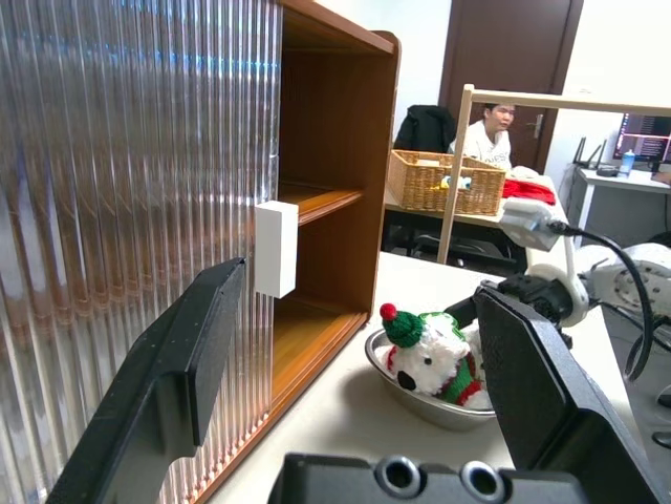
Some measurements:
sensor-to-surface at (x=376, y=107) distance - 41 cm
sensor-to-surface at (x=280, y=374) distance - 37 cm
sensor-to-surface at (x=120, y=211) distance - 16 cm
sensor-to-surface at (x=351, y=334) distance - 46 cm
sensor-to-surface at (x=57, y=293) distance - 15 cm
